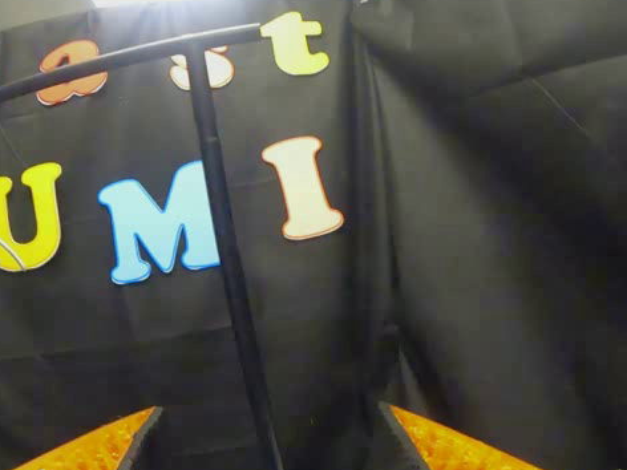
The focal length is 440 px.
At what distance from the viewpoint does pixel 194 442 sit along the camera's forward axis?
923 millimetres

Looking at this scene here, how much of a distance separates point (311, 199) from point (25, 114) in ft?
2.910

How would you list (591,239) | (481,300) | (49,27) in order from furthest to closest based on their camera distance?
(49,27), (481,300), (591,239)

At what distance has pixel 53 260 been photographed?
3.109 ft

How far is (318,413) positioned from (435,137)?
33.21 inches

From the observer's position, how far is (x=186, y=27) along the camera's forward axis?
3.769ft

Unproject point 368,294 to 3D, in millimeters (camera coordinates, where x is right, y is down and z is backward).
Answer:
(143, 172, -1074)

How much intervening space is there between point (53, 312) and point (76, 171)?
0.432 m

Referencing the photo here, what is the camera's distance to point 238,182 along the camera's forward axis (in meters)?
1.059

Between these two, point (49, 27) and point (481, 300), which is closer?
point (481, 300)

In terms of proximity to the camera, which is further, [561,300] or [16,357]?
[16,357]

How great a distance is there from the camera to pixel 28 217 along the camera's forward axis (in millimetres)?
956

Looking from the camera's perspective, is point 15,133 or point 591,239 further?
point 15,133

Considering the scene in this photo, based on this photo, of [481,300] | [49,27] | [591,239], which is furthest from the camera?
[49,27]

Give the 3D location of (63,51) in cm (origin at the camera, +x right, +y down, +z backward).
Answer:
(-76.7, -66.0, -103.8)

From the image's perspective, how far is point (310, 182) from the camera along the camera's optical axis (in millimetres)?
1075

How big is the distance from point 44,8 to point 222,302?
3268mm

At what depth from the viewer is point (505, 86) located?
67.8cm

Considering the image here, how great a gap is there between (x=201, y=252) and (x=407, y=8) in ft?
2.948

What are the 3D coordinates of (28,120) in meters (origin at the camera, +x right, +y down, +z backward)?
(-0.820, -0.385, -0.988)

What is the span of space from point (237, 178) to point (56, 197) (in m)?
0.499

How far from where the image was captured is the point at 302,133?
3.614 feet

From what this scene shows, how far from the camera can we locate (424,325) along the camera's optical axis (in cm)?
93.9
